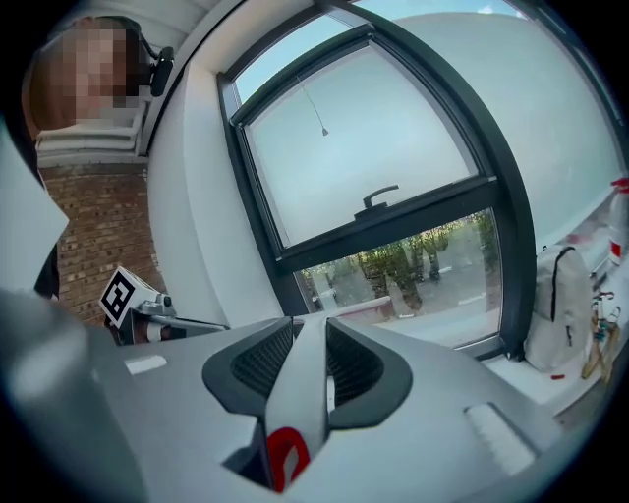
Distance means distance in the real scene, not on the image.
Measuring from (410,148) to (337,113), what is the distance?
12.60 inches

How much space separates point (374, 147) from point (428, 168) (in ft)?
0.647

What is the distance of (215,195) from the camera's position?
51.8cm

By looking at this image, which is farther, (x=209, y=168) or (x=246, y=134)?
(x=246, y=134)

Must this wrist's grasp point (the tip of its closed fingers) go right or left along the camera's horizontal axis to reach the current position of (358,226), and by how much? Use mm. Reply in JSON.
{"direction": "right", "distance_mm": 152}

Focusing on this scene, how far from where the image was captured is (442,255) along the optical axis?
43.4cm

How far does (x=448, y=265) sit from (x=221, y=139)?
3.789ft

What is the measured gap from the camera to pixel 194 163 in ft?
1.464

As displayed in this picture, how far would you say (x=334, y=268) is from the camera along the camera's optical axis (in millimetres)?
623

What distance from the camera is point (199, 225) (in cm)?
42.9

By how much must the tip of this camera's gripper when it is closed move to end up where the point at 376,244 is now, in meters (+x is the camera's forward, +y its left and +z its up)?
(0.350, -0.210, 0.061)

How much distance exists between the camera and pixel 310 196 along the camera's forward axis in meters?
0.604

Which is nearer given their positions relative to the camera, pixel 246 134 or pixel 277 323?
pixel 277 323

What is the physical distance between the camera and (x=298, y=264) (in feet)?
1.985

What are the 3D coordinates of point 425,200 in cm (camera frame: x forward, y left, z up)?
(36.4, -32.4, 13.3)

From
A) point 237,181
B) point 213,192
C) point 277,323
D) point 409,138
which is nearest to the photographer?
point 277,323

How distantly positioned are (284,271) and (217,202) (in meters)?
0.401

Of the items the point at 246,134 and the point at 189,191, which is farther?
the point at 246,134

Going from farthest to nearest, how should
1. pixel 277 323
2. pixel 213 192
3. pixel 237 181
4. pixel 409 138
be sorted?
pixel 237 181, pixel 213 192, pixel 409 138, pixel 277 323

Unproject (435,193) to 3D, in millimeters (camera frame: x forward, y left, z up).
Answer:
(353, -361, 159)

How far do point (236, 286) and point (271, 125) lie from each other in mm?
772

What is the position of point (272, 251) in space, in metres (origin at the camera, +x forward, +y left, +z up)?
(0.642, 0.181, -0.019)

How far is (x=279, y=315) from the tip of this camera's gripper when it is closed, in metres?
0.597

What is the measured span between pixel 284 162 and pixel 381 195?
45.6cm

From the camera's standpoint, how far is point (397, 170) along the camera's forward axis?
0.436 metres

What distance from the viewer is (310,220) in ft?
2.048

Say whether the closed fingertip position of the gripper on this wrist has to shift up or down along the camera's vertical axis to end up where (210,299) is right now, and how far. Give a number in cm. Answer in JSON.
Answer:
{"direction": "down", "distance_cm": 11.9}
